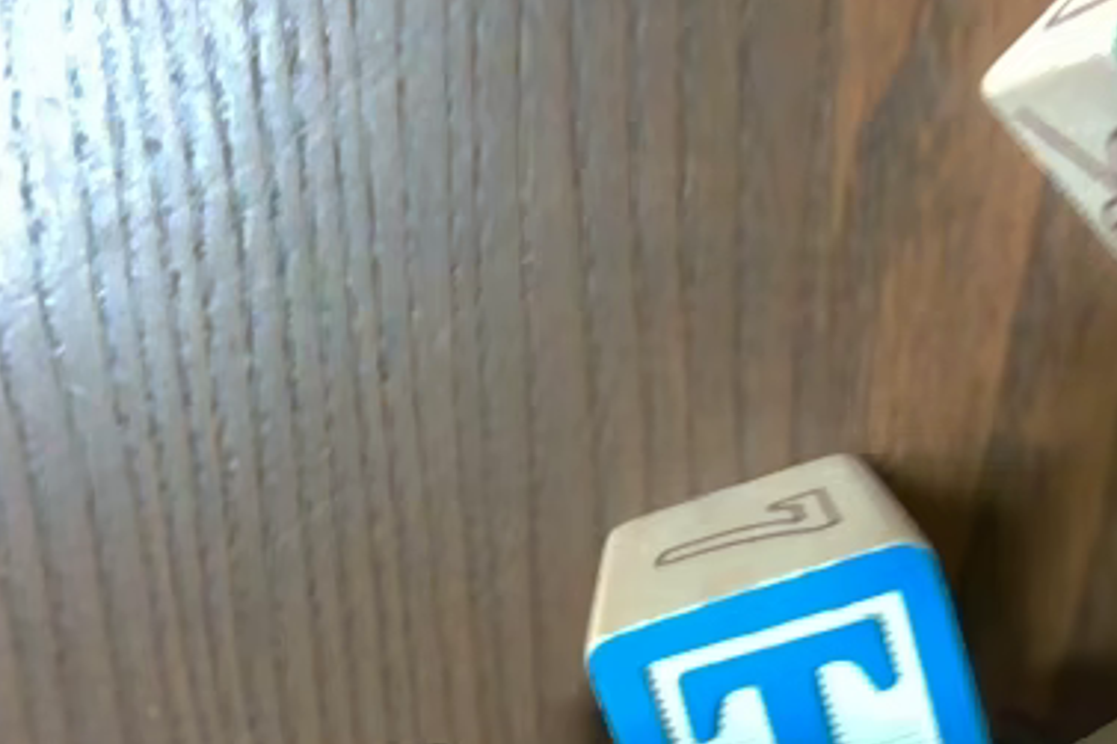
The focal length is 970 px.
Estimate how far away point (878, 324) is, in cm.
10.7
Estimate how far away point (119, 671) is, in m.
0.112
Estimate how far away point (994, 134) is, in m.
0.102
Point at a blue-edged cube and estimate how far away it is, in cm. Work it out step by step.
Location: (777, 653)
Edge pixels: (617, 742), (958, 634)
Apparent size = √((958 − 617)² + (742 − 634)²) = 358 px
Real size ≈ 3.0 cm
Distance from the camera = focal length × real size / apparent size = 970 × 3.0 / 358 = 8.1 cm
